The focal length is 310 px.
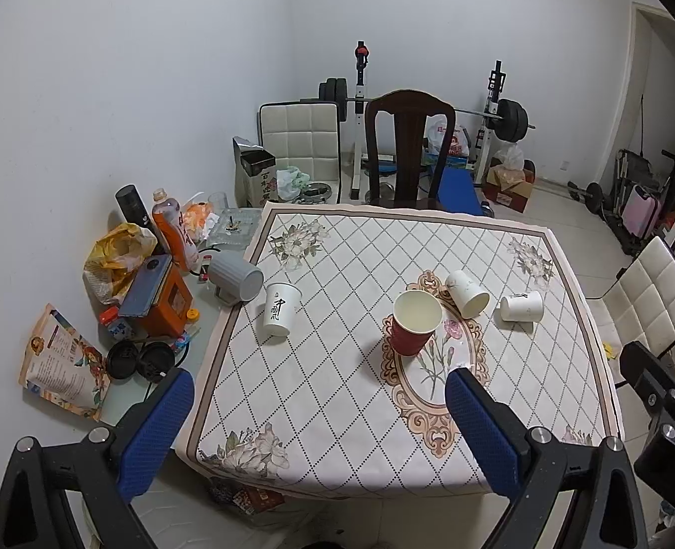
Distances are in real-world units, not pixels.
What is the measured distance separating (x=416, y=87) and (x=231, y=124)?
1.534 m

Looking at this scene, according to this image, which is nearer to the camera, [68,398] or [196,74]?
[68,398]

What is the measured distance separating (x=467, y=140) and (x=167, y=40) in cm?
225.8

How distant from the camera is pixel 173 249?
0.634 m

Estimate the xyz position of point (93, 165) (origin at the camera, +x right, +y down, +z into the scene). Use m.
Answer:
(-0.491, -0.227, 0.447)

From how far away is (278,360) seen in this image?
53.4cm

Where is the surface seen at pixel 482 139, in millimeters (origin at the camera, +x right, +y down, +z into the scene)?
(1116, -1020, 1985)

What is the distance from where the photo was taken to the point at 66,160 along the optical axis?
370mm

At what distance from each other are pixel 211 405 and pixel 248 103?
125.6cm

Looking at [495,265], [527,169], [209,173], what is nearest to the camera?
[495,265]

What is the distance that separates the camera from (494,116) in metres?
1.733

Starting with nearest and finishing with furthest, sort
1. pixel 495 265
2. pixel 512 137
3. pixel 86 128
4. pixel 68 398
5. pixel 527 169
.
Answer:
pixel 68 398, pixel 86 128, pixel 495 265, pixel 512 137, pixel 527 169

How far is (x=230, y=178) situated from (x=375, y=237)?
72.2 centimetres

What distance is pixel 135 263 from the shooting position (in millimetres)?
527

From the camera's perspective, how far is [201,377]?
1.651 feet

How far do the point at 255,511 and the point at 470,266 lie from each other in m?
0.786

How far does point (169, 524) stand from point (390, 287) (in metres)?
0.687

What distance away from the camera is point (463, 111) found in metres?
1.813

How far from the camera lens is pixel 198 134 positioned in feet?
2.770

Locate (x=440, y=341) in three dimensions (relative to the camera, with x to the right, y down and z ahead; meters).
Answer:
(0.199, 0.127, 0.556)

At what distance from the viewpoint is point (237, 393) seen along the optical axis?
488mm

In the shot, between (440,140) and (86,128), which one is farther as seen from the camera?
(440,140)

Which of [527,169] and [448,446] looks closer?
[448,446]
